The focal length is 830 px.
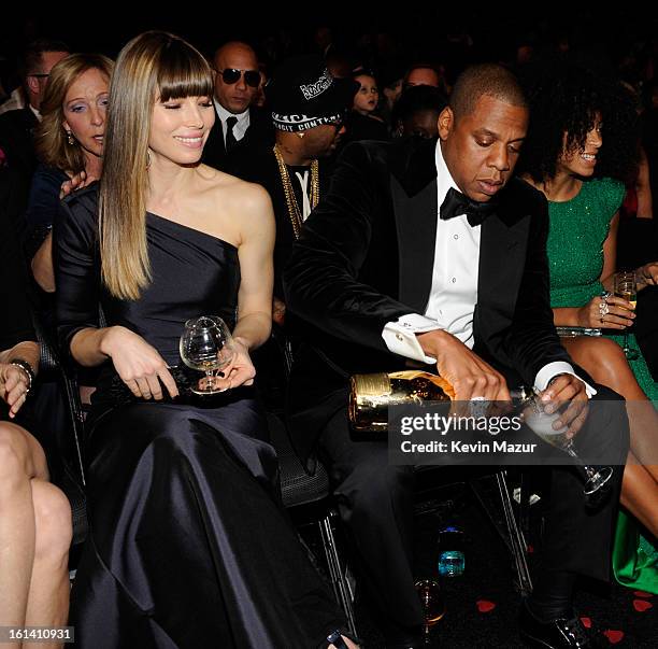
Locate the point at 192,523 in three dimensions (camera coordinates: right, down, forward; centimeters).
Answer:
(-35, 51, 213)

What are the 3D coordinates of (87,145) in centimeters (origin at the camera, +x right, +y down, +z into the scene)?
(-89, -66, 305)

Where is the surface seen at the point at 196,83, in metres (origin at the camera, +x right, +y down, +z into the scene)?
(-0.39, -0.70, 2.41)

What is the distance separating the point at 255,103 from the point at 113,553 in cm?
435

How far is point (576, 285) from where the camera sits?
10.5ft

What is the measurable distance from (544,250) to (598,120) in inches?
28.8

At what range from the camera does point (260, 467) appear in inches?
90.4

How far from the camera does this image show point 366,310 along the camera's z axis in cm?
217

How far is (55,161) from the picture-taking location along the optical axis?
315 centimetres

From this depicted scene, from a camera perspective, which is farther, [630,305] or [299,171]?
[299,171]

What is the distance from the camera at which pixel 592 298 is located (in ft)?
9.75

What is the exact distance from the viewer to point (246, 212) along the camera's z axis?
8.61ft

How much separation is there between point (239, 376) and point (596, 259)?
5.50 ft

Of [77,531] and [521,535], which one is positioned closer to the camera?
[77,531]

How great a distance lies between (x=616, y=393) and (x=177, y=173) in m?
1.53

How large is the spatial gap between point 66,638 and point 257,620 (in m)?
0.50

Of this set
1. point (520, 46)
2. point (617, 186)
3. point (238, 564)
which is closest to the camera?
point (238, 564)

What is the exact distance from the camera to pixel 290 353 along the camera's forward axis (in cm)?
317

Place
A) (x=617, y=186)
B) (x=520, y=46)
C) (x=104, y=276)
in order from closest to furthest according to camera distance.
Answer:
(x=104, y=276) < (x=617, y=186) < (x=520, y=46)

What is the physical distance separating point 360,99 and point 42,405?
3.56 m

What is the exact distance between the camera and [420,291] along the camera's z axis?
2615 millimetres

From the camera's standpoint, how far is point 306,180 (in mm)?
3717
